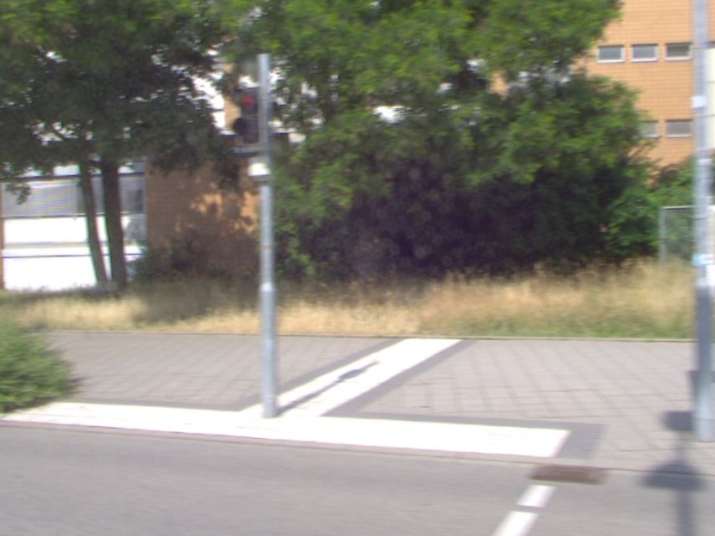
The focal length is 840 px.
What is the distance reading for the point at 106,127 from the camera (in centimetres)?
1486

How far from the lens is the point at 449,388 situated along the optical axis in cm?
957

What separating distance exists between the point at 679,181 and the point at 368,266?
1101 cm

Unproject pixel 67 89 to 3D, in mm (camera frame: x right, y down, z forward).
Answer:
(-5311, -3130, 15415)

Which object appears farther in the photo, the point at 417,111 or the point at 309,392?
the point at 417,111

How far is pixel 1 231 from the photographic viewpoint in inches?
1261

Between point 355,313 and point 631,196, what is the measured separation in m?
9.99

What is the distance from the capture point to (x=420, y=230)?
2561 cm

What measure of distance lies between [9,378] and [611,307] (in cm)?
922

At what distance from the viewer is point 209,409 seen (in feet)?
29.4

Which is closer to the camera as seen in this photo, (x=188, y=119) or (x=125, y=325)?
(x=188, y=119)

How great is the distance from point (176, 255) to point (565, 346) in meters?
20.7

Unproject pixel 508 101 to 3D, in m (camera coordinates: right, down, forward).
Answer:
(2.97, -3.14, 16.74)

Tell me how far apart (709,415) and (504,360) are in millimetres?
4564

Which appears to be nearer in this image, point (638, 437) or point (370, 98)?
point (638, 437)

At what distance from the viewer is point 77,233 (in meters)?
31.8

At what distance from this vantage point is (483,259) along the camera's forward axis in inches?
972

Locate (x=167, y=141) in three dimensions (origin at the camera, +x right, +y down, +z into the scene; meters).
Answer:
(-3.39, -2.16, 14.95)

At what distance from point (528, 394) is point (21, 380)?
5721mm

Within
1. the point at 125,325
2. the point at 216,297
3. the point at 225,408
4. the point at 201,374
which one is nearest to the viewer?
the point at 225,408

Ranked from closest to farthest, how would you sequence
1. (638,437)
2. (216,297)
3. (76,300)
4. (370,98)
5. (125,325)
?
(638,437) < (370,98) < (125,325) < (216,297) < (76,300)

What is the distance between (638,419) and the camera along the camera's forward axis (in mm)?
7824

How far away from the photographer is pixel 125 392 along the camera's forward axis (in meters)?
10.1
